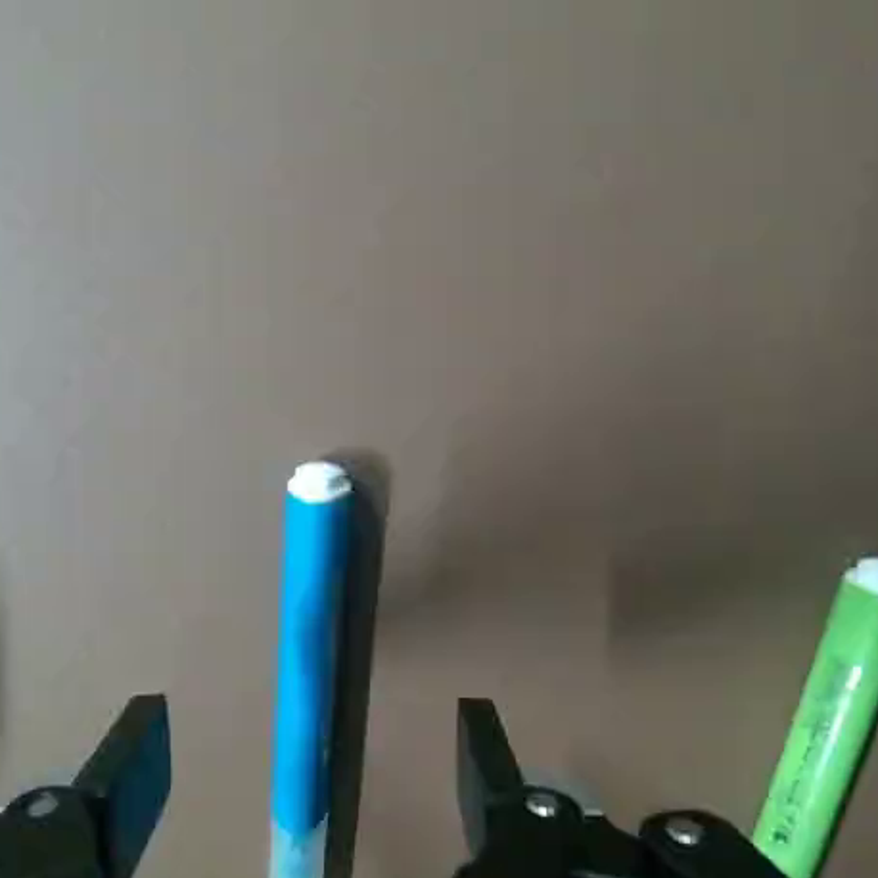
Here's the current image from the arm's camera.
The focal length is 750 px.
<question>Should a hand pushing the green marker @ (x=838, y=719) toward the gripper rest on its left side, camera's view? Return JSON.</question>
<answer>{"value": "no"}</answer>
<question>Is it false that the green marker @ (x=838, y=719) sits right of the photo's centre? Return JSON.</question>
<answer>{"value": "no"}</answer>
